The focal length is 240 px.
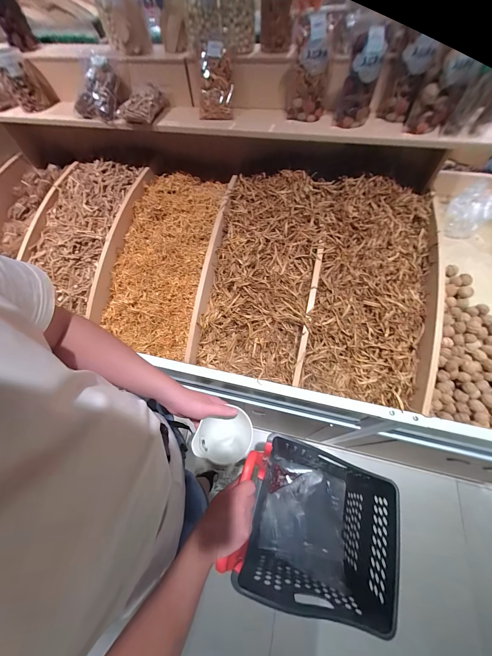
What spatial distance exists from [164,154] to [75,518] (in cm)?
101.3

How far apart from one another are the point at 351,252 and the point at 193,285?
44.6cm

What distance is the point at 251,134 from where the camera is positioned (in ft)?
2.017

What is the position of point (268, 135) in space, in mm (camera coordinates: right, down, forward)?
(56, -493, 608)

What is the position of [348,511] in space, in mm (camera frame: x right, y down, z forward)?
(438, 779, 1007)

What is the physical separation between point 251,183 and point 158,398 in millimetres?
683

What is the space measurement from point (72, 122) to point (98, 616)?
1.039 meters

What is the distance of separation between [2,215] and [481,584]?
249.8 centimetres

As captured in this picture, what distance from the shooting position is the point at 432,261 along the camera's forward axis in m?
0.614

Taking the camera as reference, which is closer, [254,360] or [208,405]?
[208,405]

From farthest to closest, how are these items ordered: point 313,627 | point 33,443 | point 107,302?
point 313,627
point 107,302
point 33,443

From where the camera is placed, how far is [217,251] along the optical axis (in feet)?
2.287

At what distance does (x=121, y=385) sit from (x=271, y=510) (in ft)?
3.119

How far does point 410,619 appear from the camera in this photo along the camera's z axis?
1048mm

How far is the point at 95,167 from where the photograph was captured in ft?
2.649

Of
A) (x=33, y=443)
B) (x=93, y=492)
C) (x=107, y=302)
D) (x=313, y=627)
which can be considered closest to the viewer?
(x=33, y=443)

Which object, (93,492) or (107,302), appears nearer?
(93,492)

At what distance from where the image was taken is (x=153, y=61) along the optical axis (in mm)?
601

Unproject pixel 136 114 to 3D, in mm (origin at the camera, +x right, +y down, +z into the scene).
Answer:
(-282, -550, 612)

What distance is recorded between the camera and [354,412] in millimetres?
574

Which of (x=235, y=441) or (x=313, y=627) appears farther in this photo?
(x=313, y=627)

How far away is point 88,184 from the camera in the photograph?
2.573 feet

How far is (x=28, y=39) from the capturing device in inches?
25.49
